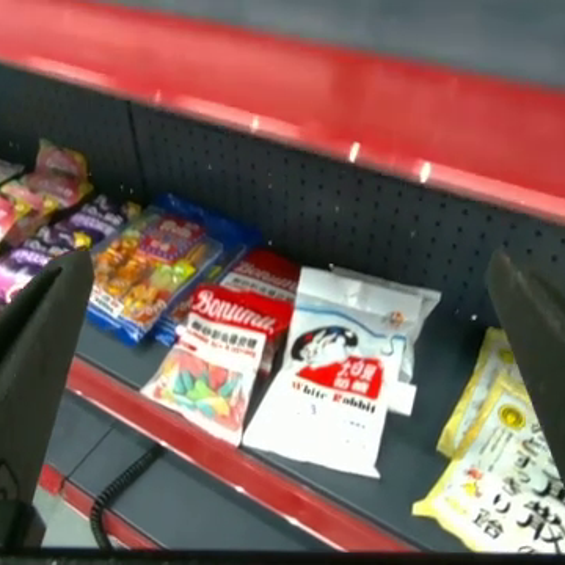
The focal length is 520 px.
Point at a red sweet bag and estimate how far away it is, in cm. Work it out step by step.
Pixel: (234, 330)
Opposite edges: (190, 419), (242, 292)
Span in pixels = √((242 - 190)² + (419 - 292)²) = 137 px
Actual span ≈ 16.6 cm
Distance = focal length · actual span / span in pixels = 520 · 16.6 / 137 = 63.0 cm
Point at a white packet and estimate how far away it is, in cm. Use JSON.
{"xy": [317, 424], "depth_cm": 53.7}
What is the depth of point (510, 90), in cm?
18.0
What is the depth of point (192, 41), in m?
0.240
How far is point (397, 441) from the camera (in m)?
0.541
